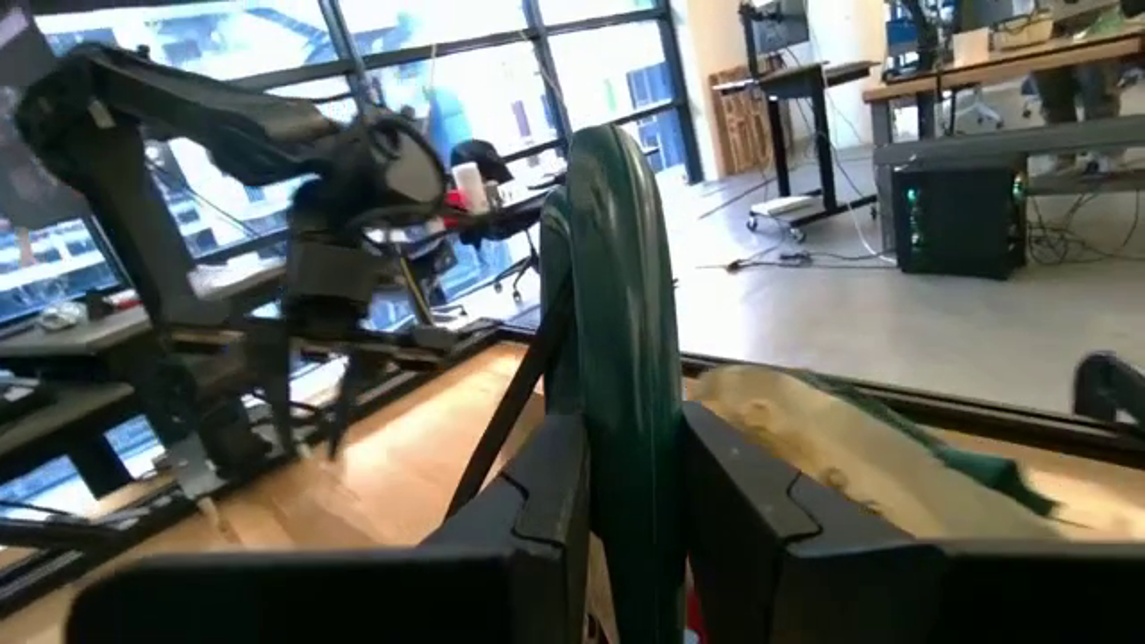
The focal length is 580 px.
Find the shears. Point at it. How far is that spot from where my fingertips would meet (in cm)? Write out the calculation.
Where the fingertips would meet: at (640, 421), depth ≈ 10.9 cm
Shears: at (619, 439), depth ≈ 8.8 cm
Ahead = object depth - fingertip depth = 8.8 - 10.9 = -2.1 cm
Right of the fingertips ≈ -0.5 cm
Down from the fingertips ≈ -0.1 cm
Straight-line distance = sqrt(ahead^2 + right^2 + down^2) = sqrt((-2.1)^2 + (-0.5)^2 + (-0.1)^2) = 2.2 cm
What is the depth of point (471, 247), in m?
3.906
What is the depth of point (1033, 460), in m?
0.388
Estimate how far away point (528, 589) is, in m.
0.039
